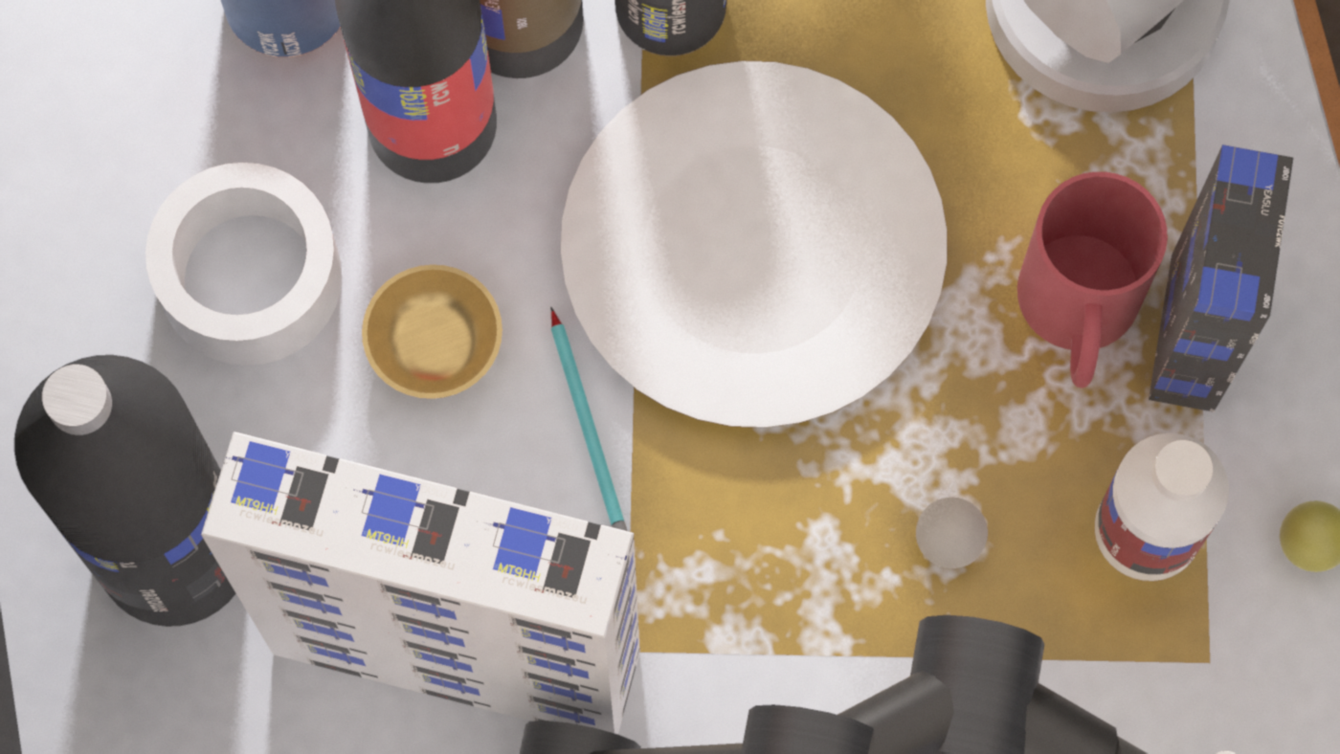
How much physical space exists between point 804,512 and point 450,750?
0.24 meters

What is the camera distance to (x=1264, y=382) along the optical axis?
1827 mm

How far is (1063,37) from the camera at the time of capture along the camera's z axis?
5.952ft

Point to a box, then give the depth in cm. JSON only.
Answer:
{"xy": [428, 585], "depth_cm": 150.6}

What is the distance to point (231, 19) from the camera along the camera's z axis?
186.0cm

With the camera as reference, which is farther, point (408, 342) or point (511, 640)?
point (408, 342)

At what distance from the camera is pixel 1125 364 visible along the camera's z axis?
183.0 cm

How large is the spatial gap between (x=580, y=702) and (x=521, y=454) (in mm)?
191

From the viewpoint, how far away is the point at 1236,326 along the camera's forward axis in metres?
1.67

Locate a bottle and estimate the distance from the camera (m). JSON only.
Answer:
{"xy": [125, 485], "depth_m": 1.549}

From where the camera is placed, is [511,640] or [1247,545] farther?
[1247,545]

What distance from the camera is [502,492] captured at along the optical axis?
5.936 feet

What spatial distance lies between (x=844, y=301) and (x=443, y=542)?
404 mm

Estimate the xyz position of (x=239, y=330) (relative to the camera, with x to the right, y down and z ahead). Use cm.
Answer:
(-24.0, -2.6, 178.7)

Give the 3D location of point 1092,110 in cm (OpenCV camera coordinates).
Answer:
(24.7, -15.6, 186.9)

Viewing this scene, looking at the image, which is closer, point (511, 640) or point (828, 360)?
point (511, 640)

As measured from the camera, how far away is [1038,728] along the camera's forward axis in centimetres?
153.5

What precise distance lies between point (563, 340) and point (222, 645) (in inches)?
10.15

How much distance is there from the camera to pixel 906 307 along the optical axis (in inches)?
71.84
